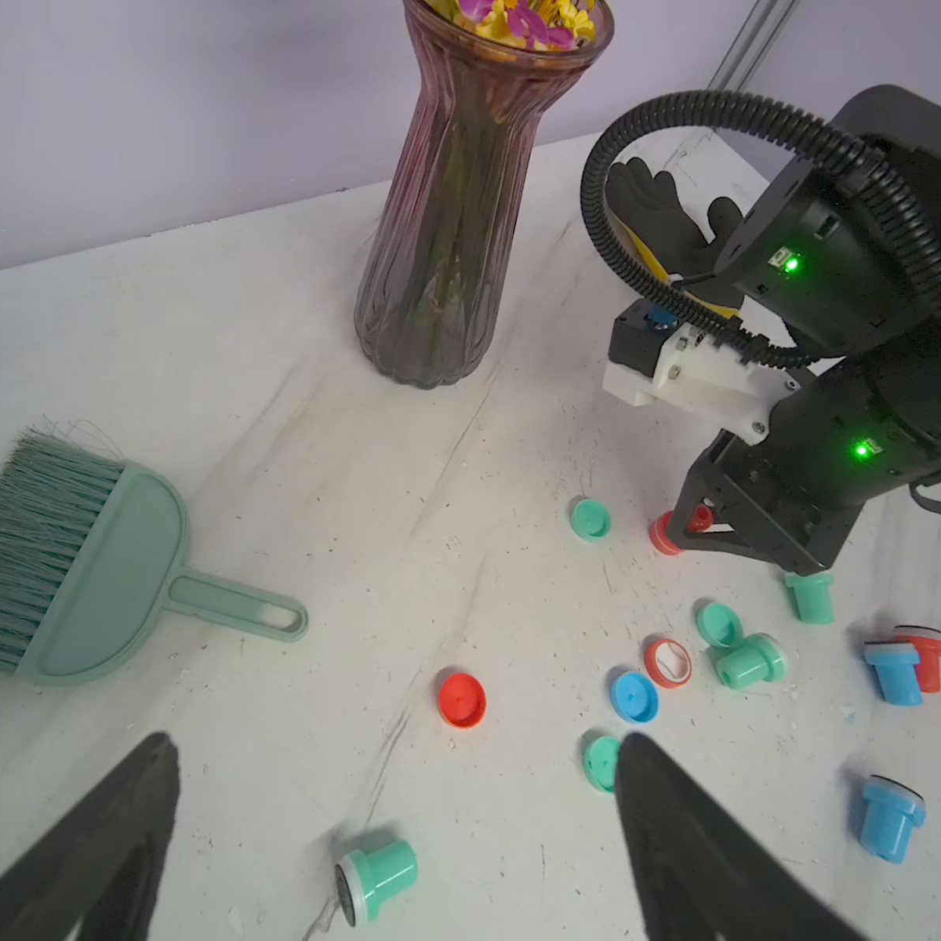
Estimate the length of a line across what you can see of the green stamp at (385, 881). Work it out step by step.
Real span ≈ 3.7 cm
Edges: (337, 893), (417, 874)
Span in the image = √((417 − 337)² + (893 − 874)²) = 82 px
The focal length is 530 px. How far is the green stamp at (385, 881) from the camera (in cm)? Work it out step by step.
Distance from the camera = focal length × real span / span in the image = 530 × 3.7 / 82 = 23.9 cm
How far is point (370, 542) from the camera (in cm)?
33.3
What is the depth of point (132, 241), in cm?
41.5
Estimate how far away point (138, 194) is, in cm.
41.5
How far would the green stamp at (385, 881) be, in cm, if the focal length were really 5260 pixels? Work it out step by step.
Distance from the camera = focal length × real span / span in the image = 5260 × 3.7 / 82 = 237.3 cm
